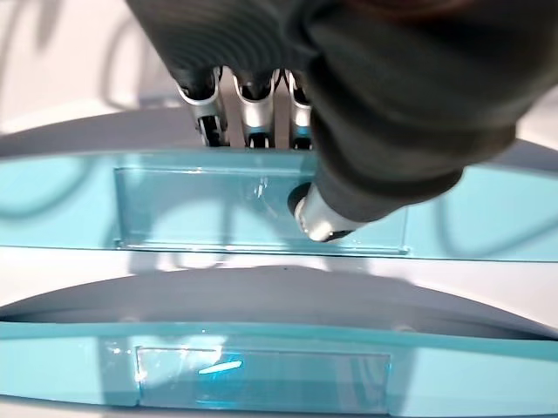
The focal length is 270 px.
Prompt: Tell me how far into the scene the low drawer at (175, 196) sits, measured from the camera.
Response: 96 mm

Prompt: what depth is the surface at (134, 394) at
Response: 92 mm

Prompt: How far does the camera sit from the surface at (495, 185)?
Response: 96 mm

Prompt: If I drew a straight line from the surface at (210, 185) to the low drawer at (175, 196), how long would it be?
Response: 13 mm

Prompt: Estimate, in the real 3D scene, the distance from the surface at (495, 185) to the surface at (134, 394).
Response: 144 mm

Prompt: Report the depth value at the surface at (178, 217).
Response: 98 mm

